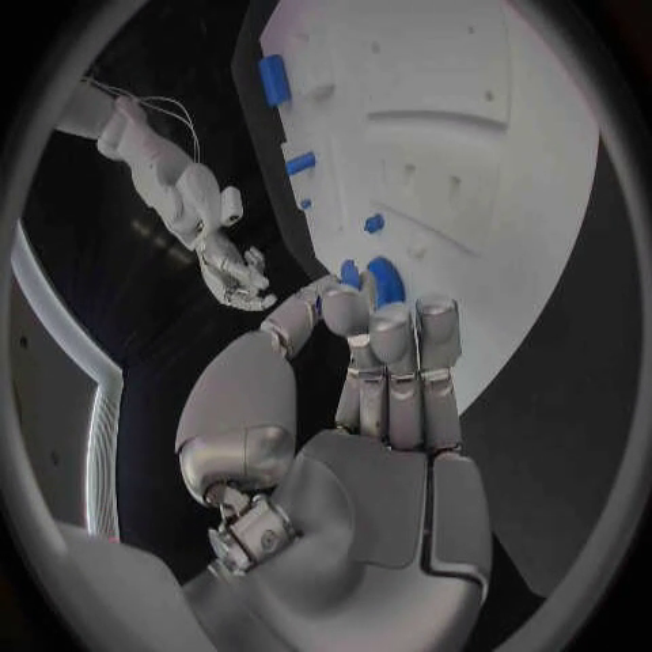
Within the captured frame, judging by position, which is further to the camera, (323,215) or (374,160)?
(323,215)

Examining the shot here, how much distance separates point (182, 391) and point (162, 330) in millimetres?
612

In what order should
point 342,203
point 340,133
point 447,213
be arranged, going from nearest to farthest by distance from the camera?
point 447,213
point 340,133
point 342,203

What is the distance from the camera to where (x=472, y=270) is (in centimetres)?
11.0

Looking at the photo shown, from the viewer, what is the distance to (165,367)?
0.942 m

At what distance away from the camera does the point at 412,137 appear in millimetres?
95

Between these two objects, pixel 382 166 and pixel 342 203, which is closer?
pixel 382 166

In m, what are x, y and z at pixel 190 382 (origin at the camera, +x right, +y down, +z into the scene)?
(-0.768, 0.251, 0.851)

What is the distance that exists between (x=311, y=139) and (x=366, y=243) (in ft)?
0.428

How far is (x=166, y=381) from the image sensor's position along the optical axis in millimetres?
887

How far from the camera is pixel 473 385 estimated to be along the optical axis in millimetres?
152

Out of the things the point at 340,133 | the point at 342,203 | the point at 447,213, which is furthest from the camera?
the point at 342,203

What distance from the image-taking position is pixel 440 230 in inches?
4.37

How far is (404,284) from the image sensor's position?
189 mm

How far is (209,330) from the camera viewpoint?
100.4 cm

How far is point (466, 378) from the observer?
6.19 inches

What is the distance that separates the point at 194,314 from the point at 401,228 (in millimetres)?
1389

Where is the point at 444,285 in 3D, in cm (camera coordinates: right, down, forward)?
(9.9, -2.8, 14.0)

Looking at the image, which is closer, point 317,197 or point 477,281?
point 477,281

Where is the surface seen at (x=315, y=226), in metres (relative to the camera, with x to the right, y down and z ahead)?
(-0.025, -0.151, 0.333)

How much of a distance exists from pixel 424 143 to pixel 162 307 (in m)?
1.716

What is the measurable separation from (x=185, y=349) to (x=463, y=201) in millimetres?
1345

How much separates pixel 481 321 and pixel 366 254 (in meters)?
0.152
